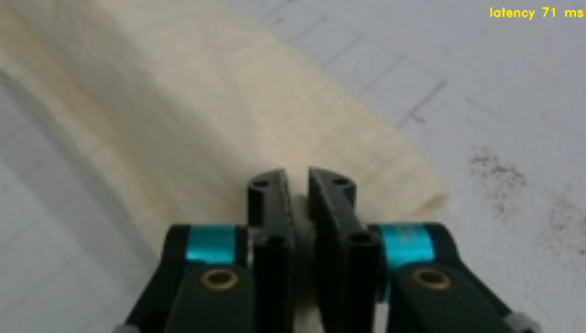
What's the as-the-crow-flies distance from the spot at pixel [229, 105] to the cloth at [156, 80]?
21mm

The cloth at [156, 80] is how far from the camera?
117mm

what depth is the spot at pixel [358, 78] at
177mm

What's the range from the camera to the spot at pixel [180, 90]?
114mm

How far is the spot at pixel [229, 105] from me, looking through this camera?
116mm

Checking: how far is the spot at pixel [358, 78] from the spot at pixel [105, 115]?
95mm

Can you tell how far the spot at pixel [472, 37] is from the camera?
195mm

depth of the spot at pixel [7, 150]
147mm

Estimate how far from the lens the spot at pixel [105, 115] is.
134mm

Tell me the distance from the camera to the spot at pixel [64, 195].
137mm

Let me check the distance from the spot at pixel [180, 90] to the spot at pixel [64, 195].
58mm

